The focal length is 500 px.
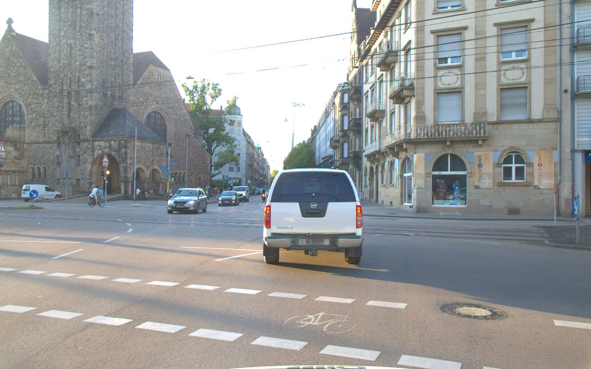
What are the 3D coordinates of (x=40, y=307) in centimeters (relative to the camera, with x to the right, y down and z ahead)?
(-335, 154, 641)

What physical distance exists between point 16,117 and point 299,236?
223 ft

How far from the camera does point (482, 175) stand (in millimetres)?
31730

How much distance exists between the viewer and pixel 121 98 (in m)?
63.3

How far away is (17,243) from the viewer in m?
13.6

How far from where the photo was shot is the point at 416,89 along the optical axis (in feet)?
110

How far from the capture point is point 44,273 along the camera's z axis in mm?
8917

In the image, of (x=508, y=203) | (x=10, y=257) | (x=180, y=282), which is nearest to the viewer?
(x=180, y=282)

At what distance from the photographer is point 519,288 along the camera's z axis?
7.60 m

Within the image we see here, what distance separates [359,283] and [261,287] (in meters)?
1.58

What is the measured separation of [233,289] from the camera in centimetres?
746

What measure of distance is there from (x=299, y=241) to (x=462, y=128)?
26065 mm

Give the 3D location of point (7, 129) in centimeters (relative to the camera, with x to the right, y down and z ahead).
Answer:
(-3854, -647, 6537)

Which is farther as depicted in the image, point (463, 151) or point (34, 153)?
point (34, 153)

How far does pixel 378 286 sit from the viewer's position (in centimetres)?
767

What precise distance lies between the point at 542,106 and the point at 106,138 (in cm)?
4632

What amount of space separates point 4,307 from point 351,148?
200ft

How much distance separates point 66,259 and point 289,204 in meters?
5.45

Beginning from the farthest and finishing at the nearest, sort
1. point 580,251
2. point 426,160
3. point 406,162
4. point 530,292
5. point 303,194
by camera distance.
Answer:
point 406,162 → point 426,160 → point 580,251 → point 303,194 → point 530,292

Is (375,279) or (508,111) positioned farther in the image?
(508,111)

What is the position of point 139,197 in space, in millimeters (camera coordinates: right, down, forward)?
(-18012, 1679, 55806)

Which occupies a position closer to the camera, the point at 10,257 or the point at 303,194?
the point at 303,194

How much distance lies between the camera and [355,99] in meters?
57.2
